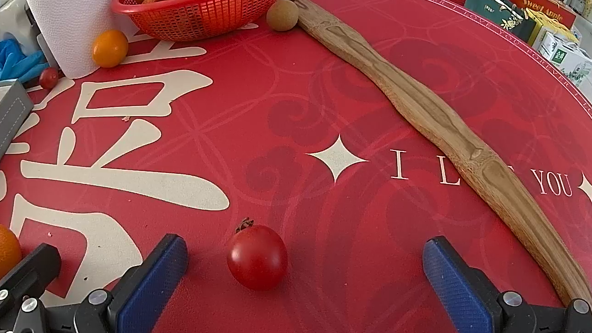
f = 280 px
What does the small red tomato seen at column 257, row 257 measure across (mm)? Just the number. 23
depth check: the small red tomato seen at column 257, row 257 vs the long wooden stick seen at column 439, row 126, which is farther long wooden stick
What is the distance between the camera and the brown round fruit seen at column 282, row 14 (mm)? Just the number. 197
